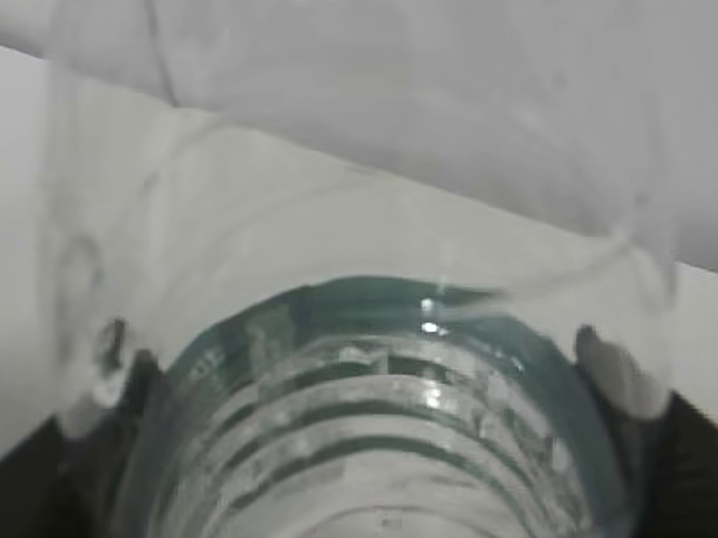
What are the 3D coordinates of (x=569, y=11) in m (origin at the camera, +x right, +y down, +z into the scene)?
(0.082, -0.101, 0.337)

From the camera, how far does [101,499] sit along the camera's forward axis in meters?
0.097

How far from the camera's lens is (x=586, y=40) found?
33.8 cm

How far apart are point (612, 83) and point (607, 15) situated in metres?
0.028

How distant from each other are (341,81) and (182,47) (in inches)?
3.57

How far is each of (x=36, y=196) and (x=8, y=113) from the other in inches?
3.64

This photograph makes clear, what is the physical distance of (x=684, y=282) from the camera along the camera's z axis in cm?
34.0

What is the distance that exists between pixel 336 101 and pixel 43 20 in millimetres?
221

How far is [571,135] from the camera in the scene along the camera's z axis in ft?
1.178

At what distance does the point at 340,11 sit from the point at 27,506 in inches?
13.39

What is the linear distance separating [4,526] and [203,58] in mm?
373

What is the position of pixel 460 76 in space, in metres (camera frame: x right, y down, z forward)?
(0.044, -0.083, 0.373)

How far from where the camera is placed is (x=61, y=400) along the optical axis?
32.6cm

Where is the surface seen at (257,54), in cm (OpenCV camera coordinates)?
(-4.9, -10.3, 41.7)

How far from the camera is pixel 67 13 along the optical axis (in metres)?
0.481

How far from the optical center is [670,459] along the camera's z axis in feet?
0.288

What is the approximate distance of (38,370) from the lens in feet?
1.129

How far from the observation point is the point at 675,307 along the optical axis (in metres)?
0.331
